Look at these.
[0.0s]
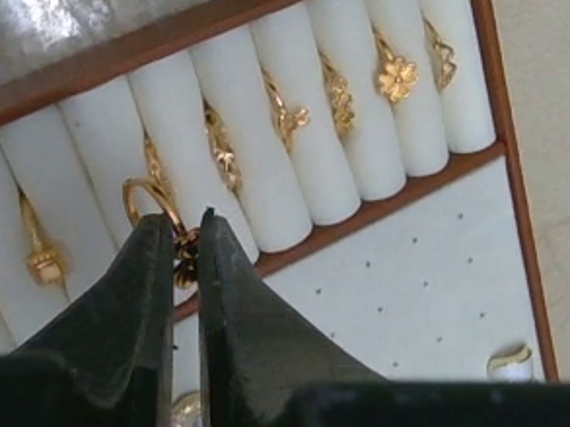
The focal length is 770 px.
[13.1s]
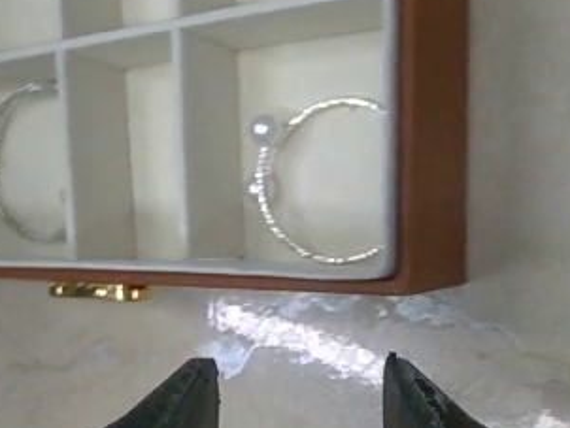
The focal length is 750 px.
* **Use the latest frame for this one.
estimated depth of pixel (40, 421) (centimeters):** 33.6
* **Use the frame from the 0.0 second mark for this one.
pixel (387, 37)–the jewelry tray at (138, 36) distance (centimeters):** 5.9
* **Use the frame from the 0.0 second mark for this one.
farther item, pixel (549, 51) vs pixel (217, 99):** pixel (549, 51)
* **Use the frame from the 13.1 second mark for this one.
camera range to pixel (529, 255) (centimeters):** 23.5
